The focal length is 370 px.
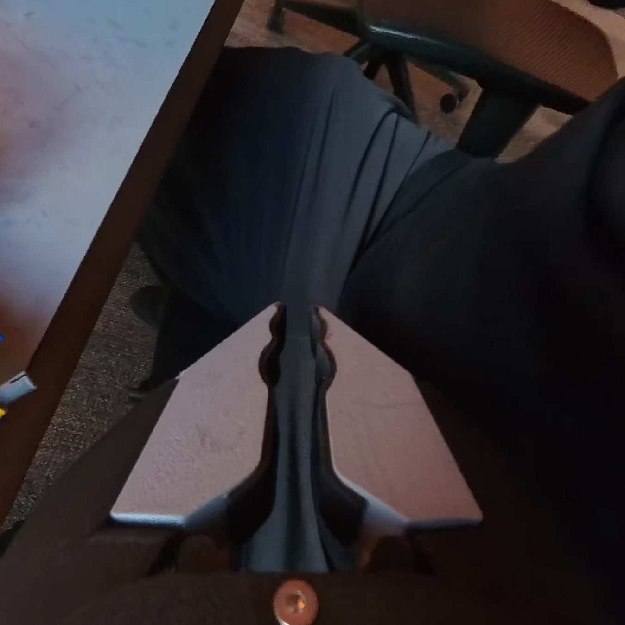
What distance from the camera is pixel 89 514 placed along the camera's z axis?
6.0 cm

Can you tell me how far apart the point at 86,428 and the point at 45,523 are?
74.2 centimetres

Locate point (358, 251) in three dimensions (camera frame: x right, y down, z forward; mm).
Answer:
(29, -38, 245)

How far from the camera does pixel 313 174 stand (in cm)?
26.1

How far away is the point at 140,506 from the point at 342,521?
0.124 feet

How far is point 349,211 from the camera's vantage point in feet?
0.83

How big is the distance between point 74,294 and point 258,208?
0.526 feet

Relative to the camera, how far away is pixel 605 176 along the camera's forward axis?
0.15m

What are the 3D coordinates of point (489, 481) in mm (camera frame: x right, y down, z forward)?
(34, 32, 69)

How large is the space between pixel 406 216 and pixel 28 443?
21.0 cm

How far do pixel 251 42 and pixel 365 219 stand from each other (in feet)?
4.01

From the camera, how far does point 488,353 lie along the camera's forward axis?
5.66 inches

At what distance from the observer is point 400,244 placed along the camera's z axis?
0.664ft

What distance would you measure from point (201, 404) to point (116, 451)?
20 mm

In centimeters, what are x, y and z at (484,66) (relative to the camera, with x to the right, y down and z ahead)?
(12.5, -17.7, 29.4)

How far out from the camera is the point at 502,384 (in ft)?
0.45

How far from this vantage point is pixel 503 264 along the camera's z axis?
0.16 metres

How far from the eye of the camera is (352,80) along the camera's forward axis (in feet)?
1.00
